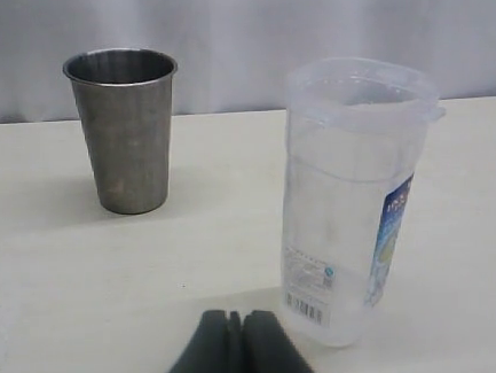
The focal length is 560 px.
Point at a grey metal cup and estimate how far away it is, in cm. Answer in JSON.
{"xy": [120, 86], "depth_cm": 42.6}
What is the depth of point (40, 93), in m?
0.64
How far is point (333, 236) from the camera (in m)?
0.33
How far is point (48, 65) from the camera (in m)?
0.62
